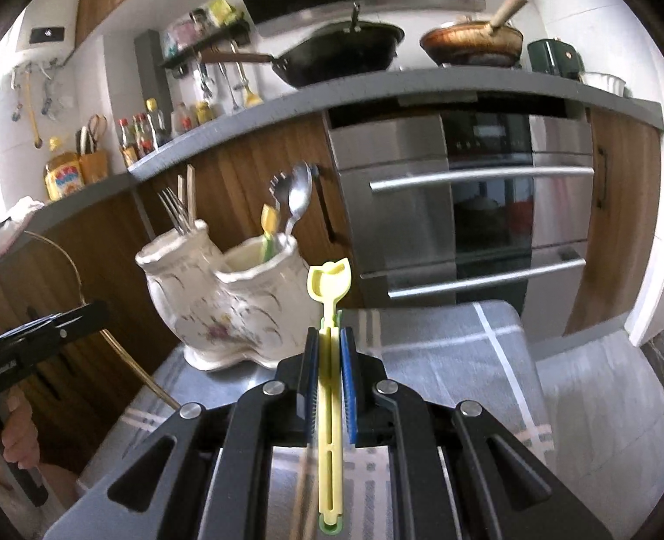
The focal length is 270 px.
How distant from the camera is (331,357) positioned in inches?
4.49

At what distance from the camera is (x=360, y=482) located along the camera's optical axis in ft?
0.48

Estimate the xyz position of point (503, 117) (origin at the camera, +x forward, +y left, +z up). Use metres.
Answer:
(0.361, -0.319, 0.282)

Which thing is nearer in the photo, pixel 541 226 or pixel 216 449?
pixel 216 449

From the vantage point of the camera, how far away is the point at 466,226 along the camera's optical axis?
477mm

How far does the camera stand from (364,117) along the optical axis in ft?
1.45

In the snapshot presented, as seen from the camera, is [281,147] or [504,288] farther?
[504,288]

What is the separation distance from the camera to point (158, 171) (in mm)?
478

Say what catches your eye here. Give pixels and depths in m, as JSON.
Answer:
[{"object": "grey plaid cloth", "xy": [496, 357], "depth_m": 0.206}]

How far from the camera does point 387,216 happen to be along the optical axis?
1.603ft

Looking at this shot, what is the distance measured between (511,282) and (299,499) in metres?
0.59

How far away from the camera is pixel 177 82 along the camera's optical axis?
82.6 cm

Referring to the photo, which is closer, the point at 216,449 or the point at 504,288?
the point at 216,449

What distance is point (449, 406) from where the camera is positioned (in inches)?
7.12

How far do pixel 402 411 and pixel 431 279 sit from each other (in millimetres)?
509

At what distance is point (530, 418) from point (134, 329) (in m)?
0.68

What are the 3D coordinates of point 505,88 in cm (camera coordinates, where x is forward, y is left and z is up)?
(31.0, -30.2, 31.3)

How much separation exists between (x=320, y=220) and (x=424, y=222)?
0.651ft
